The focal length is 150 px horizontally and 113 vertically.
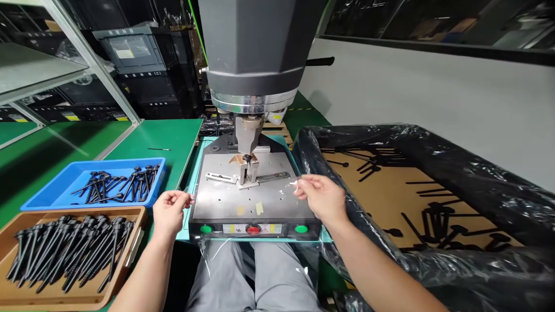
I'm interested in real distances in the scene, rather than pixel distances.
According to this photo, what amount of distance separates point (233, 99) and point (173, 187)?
0.471 meters

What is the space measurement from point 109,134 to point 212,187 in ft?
3.874

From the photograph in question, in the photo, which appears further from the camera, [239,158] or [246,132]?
[239,158]

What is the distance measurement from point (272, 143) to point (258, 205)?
39.9 cm

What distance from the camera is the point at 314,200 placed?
353mm

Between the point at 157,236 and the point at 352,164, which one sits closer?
the point at 157,236

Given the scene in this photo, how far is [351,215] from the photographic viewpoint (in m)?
0.456

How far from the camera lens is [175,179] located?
0.492 m

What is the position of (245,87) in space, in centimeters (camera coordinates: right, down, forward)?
(-4.1, -11.7, 19.8)

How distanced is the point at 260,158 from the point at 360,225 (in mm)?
409

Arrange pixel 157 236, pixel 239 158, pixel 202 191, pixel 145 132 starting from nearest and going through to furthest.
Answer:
pixel 157 236 → pixel 239 158 → pixel 202 191 → pixel 145 132

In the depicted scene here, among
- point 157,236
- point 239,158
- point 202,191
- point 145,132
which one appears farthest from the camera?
point 145,132

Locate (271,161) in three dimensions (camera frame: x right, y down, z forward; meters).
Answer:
(-0.030, 0.031, 0.671)

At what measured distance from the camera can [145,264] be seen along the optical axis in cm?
21.8

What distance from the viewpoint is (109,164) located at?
17.65 inches

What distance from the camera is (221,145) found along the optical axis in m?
0.697

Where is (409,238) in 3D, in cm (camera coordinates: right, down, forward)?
(35.5, 31.4, 57.6)

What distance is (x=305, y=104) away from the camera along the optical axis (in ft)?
9.560

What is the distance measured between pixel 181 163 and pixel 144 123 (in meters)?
0.582

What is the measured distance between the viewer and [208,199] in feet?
1.507

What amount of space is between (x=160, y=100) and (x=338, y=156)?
1412mm

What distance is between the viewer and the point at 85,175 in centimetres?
39.0

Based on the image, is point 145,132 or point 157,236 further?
point 145,132
